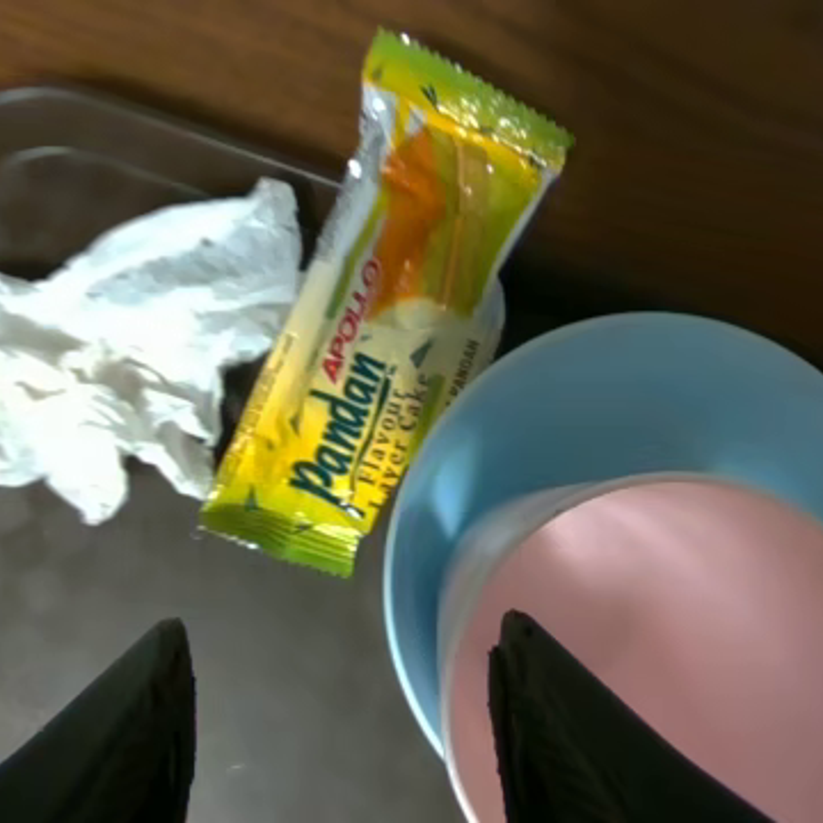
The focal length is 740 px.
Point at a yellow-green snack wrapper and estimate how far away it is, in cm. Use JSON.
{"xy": [389, 339], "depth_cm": 20.1}
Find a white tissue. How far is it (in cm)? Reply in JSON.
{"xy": [28, 380], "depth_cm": 18.6}
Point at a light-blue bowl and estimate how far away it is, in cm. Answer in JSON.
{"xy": [638, 392], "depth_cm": 17.2}
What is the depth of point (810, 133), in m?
0.22
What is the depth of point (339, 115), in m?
0.22
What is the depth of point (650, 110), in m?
0.22
